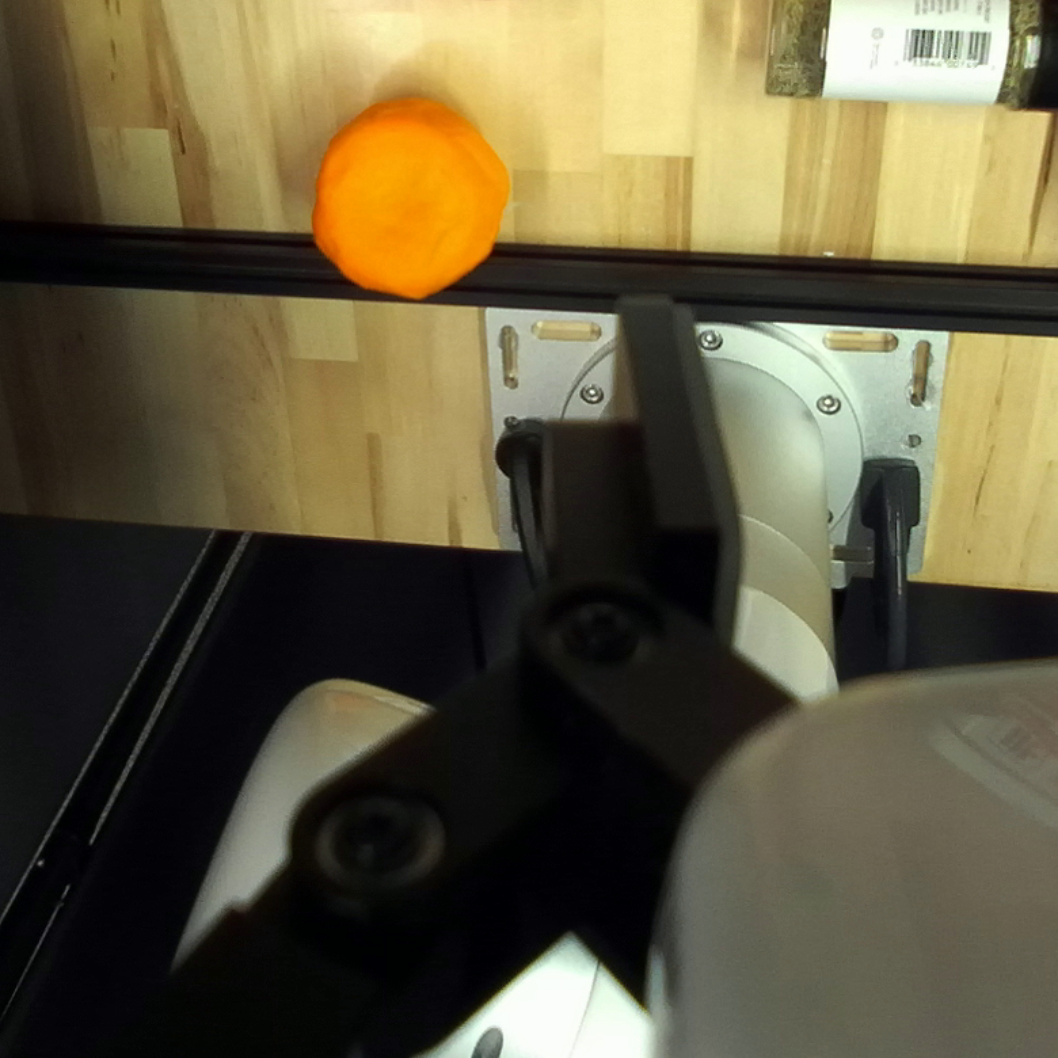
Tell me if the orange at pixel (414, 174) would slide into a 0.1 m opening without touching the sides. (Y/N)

Y

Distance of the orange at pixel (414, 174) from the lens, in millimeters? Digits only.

517

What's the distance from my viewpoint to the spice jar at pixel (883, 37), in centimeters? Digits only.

47.3

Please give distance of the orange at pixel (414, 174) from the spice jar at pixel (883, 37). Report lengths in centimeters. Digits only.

16.8

